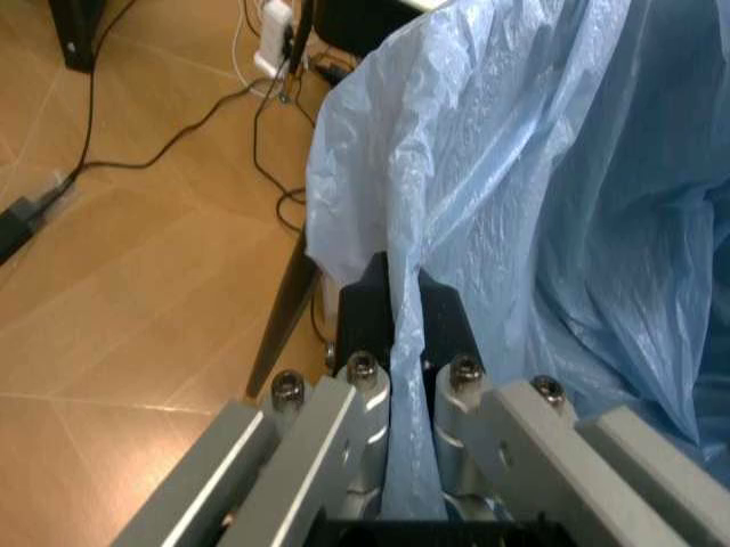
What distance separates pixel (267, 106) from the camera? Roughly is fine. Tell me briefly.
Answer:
114cm, roughly.
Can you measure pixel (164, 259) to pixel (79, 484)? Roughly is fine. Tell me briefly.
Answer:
Close to 38cm.
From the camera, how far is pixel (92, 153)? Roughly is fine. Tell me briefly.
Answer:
89cm or so.
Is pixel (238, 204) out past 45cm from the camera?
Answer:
yes
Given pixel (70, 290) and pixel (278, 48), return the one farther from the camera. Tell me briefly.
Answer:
Looks like pixel (278, 48).
